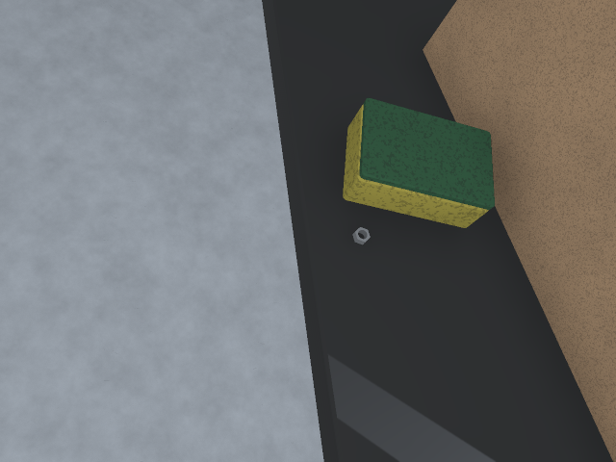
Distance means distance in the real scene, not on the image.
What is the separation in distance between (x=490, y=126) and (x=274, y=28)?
0.18 meters

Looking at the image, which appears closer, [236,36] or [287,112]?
[287,112]

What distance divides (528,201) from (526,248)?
0.04 metres

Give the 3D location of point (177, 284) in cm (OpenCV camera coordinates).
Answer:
(-26.5, 10.8, 120.4)

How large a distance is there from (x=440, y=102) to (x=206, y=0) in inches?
48.19

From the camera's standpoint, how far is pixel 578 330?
15.52 inches

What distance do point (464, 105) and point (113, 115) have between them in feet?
3.39

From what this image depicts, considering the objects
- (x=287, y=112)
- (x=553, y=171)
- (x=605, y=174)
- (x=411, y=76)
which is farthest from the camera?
(x=411, y=76)

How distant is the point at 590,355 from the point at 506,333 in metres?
0.05

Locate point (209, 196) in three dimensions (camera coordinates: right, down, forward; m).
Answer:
(-0.217, -0.075, 1.305)

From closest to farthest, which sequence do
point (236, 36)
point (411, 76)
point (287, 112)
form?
point (287, 112), point (411, 76), point (236, 36)

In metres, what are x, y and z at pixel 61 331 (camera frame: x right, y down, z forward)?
(-0.458, 0.187, 1.101)

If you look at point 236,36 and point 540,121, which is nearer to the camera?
point 540,121

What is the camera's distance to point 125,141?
1300 mm

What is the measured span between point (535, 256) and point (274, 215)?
94.9 cm

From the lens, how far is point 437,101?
473mm

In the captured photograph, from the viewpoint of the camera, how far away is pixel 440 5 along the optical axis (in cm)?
52.2

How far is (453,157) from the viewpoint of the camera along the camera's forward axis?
0.40 metres

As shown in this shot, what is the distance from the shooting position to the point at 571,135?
37.2cm

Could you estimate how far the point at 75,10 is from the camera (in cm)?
140.0

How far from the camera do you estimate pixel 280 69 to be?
447 mm

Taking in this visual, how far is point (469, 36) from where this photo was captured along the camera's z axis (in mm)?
439
